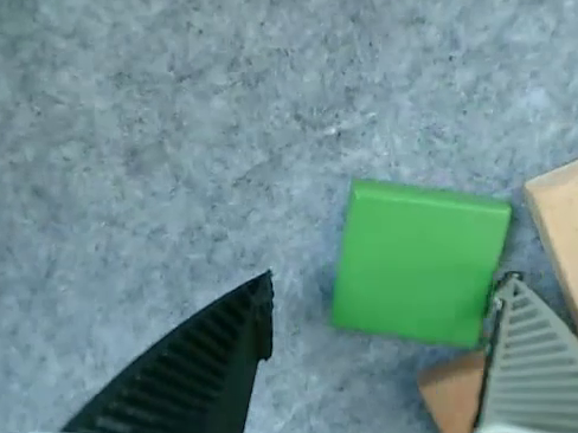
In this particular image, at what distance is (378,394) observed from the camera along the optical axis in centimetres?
14.4

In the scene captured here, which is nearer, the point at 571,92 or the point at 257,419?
the point at 571,92

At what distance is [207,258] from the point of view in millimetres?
137

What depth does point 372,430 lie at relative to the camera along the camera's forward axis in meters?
0.15

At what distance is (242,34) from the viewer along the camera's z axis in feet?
0.39

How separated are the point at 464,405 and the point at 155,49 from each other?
0.369 feet

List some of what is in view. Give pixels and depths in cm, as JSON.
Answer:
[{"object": "green square", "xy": [418, 263], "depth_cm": 12.1}]

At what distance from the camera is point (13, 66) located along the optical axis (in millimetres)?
128

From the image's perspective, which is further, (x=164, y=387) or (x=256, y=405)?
(x=256, y=405)

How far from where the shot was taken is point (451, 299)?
12.2 cm

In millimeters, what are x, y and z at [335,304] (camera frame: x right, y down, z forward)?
(11, 21, 128)

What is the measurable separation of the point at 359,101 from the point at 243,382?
0.07m

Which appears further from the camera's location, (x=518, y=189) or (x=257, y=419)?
(x=257, y=419)

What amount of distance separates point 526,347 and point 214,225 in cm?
7.5

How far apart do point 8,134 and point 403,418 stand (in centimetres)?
12.5

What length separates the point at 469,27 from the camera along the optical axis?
114 mm

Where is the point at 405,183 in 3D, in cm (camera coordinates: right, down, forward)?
(2.8, -0.8, 12.5)

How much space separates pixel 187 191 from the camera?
0.13m
